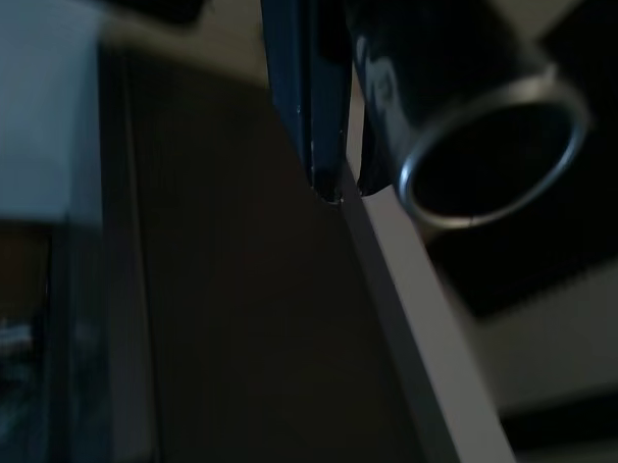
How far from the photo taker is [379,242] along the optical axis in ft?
2.814

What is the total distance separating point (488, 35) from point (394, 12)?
0.022 m

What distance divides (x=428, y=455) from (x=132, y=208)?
69.2cm

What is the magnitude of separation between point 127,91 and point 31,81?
24.3 centimetres

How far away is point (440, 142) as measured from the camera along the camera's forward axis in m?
0.082

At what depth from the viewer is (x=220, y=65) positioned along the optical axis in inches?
36.67

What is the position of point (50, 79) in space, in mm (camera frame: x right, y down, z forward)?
(-545, -321, 847)

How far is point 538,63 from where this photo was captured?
0.255 feet

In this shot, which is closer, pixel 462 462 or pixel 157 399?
pixel 157 399

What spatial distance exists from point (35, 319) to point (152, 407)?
2.652ft

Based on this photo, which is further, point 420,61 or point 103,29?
point 103,29

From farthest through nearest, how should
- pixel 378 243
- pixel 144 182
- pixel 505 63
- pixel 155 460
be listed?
pixel 378 243, pixel 144 182, pixel 155 460, pixel 505 63

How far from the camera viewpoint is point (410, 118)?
8.2 centimetres

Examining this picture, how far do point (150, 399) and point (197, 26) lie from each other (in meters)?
0.726

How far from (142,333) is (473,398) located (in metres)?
0.643

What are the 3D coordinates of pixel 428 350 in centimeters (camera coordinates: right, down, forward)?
(23.9, 23.8, 79.1)

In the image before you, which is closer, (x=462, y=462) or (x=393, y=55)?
(x=393, y=55)

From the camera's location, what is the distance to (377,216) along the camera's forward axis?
2.945 ft

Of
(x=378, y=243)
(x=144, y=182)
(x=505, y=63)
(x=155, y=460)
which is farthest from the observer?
(x=378, y=243)

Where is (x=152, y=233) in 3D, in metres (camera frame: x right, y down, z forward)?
(-0.253, 0.003, 0.646)

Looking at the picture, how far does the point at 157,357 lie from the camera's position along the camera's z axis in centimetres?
54.8

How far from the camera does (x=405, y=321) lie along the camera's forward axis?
79.5 cm

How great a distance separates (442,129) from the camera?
8.0 centimetres
